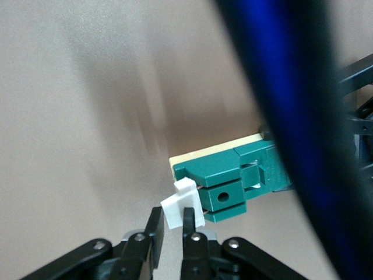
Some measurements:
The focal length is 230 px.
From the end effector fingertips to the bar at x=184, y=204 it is 0.019 meters.
